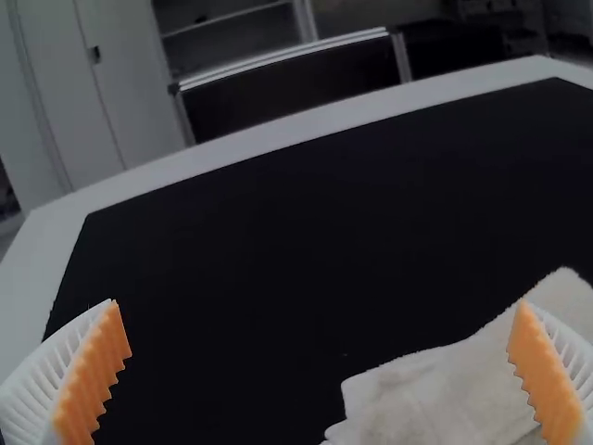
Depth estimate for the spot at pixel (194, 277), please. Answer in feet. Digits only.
1.8
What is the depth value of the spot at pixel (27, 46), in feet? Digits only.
9.6
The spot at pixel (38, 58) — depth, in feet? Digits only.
9.8
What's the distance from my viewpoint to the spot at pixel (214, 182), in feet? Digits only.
2.7
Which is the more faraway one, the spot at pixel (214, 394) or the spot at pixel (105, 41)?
spot at pixel (105, 41)
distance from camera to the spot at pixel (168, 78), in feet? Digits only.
10.7
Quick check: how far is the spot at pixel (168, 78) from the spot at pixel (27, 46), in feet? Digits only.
4.0
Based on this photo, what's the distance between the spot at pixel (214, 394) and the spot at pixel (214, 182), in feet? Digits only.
1.6
